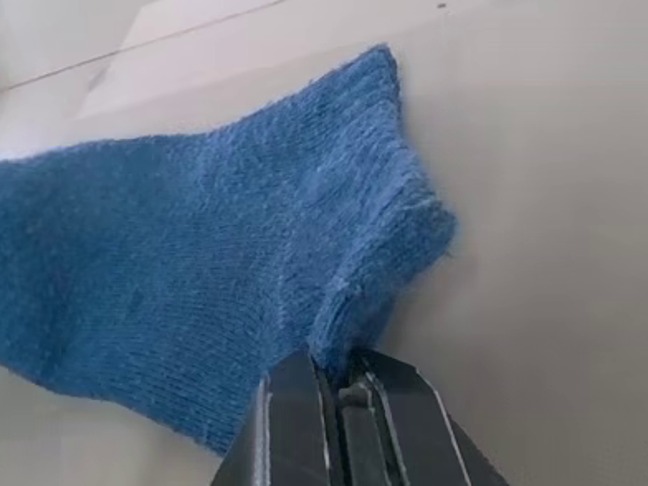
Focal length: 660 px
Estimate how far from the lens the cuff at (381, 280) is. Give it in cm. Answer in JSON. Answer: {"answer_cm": 9.9}
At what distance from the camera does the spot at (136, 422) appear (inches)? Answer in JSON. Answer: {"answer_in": 5.0}
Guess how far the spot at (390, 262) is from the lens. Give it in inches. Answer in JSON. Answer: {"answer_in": 4.0}
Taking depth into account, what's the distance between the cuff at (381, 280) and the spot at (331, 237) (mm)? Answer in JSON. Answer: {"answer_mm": 20}
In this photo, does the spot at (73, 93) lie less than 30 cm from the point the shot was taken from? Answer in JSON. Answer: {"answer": true}
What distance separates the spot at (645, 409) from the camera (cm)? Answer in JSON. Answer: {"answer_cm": 9.3}
